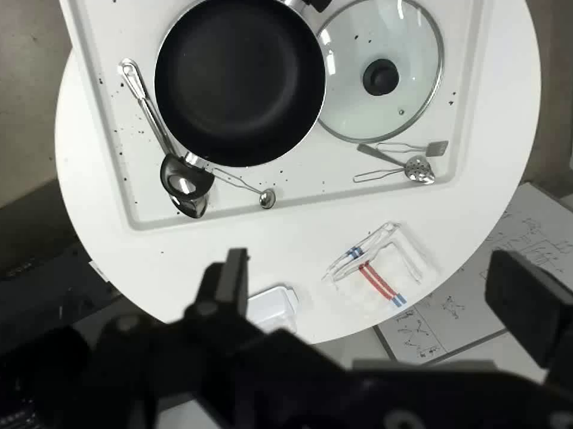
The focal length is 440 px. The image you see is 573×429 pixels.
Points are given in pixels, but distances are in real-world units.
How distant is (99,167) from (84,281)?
0.59 meters

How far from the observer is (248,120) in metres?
0.75

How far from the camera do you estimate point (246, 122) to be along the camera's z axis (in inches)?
29.58

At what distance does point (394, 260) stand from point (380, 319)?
0.17 m

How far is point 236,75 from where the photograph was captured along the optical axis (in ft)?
2.33

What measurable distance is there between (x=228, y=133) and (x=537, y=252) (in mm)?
1310

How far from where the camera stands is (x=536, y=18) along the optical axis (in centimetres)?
158.1

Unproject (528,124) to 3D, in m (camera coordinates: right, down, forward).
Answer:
(0.475, -0.177, 0.866)

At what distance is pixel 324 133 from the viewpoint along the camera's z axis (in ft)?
2.58

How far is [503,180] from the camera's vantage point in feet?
3.02

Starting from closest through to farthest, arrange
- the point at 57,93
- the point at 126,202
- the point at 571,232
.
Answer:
the point at 126,202, the point at 57,93, the point at 571,232

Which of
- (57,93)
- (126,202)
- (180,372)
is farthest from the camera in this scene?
(57,93)

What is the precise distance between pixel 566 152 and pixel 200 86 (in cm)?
179.1

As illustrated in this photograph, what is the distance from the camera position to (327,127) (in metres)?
0.78

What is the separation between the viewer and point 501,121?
849mm

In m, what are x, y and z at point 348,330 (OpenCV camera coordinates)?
(0.147, 0.277, 1.045)

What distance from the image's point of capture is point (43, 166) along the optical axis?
4.796 feet

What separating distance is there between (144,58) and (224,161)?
7.79 inches

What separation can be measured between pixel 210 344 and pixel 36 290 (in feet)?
4.19

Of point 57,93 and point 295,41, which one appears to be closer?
point 295,41

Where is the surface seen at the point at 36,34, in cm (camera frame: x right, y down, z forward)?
(-73.0, -52.7, 127.7)

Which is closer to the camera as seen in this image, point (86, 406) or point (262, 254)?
point (86, 406)

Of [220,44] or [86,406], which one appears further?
[220,44]
